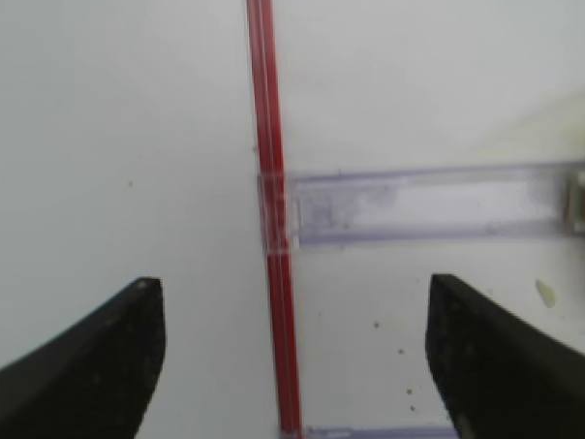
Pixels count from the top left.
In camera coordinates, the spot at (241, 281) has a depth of 9.1 inches.
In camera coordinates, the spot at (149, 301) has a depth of 4.3 inches.
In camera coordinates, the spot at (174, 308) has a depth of 9.3 inches.
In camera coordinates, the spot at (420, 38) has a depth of 7.6 inches.
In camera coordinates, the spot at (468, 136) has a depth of 8.0 inches.
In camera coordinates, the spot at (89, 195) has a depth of 8.8 inches.
